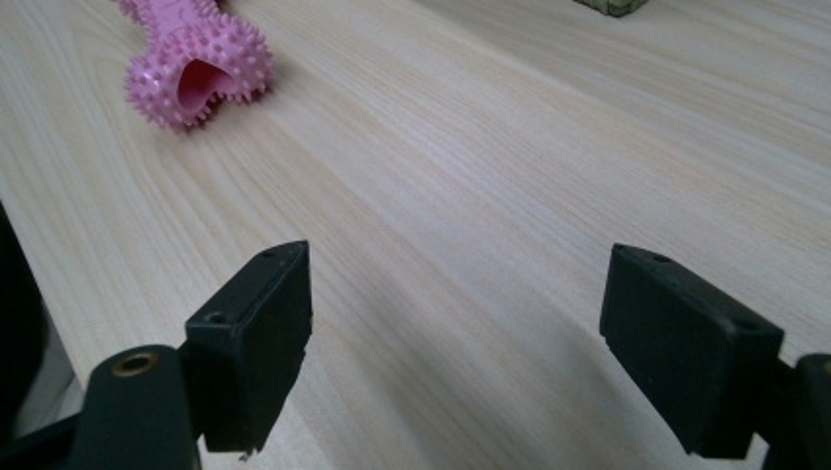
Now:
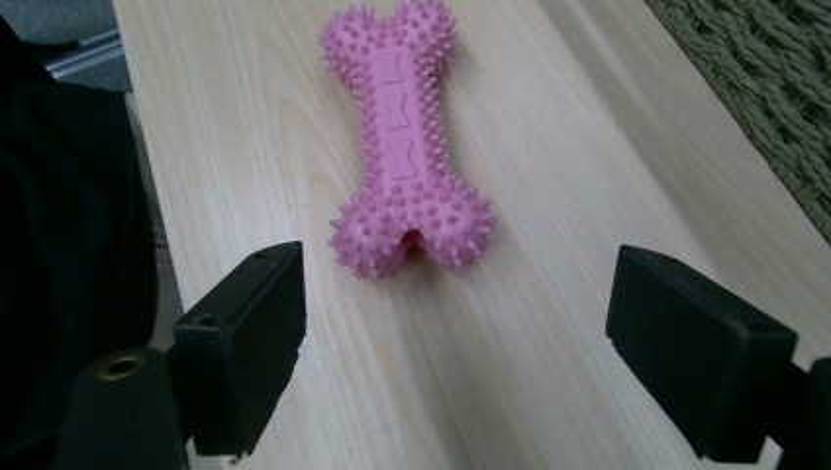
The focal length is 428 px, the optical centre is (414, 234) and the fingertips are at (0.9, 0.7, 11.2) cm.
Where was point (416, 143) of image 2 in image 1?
[185, 8]
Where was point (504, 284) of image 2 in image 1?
[304, 103]
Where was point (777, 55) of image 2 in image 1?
out of view
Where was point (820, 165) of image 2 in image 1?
out of view
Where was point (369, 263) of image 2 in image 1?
[167, 104]
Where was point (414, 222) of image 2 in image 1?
[191, 51]
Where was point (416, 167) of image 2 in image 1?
[186, 19]
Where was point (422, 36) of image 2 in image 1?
out of view
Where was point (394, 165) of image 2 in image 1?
[169, 25]
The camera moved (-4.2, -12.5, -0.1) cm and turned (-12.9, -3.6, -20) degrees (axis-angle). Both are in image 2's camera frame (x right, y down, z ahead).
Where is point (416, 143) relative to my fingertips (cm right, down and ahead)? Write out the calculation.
Same point in image 1: (185, 8)
Lens distortion: small
Without the rotation = (185, 8) rotated by (12.9, 3.6, 20) degrees = (302, -200)
Shift in y = -200 - 143 = -343 px
Pixels from centre = -200 - 234 = -434 px
Depth = (focal length * move down - pixels from centre * move ahead) / shift = (428 * (-12.5) - (-434) * (-0.1)) / (-343) = (-5350 - 43.4) / (-343) = -5393.4 / (-343) = 15.7 cm
Right of the camera = (x - centre x) * depth / focal length = (416 - 414) * 15.7 / 428 = 0.1 cm
Down from the camera = (y - centre y) * depth / focal length = (143 - 234) * 15.7 / 428 = -3.3 cm
Offset = (right, down, depth) - fingertips = (0.1, -3.3, 15.7) - (0.9, 0.7, 11.2) = (-0.8, -4.0, 4.5) cm
Between the fingers? no
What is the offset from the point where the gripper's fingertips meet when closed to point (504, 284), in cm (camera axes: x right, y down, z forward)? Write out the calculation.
Same point in image 1: (304, 103)
Lens distortion: small
Without the rotation = (304, 103) rotated by (12.9, 3.6, 20) degrees = (395, -38)
Shift in y = -38 - 284 = -322 px
Pixels from centre = -38 - 234 = -272 px
Depth = (focal length * move down - pixels from centre * move ahead) / shift = (428 * (-12.5) - (-272) * (-0.1)) / (-322) = (-5350 - 27.2) / (-322) = -5377.2 / (-322) = 16.7 cm
Right of the camera = (x - centre x) * depth / focal length = (504 - 414) * 16.7 / 428 = 3.5 cm
Down from the camera = (y - centre y) * depth / focal length = (284 - 234) * 16.7 / 428 = 2.0 cm
Offset = (right, down, depth) - fingertips = (3.5, 2.0, 16.7) - (0.9, 0.7, 11.2) = (2.6, 1.3, 5.5) cm
Between the fingers? no
